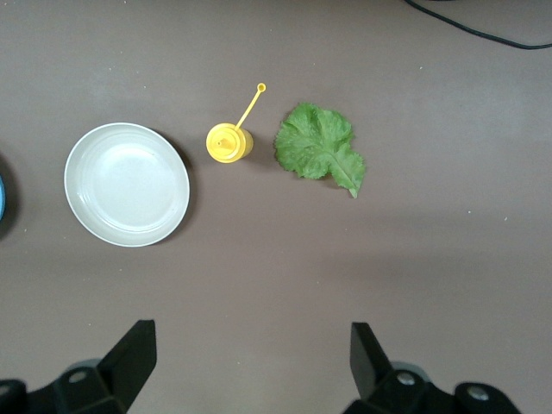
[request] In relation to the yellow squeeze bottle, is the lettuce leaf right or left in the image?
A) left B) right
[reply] B
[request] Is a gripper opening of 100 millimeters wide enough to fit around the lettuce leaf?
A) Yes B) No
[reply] B
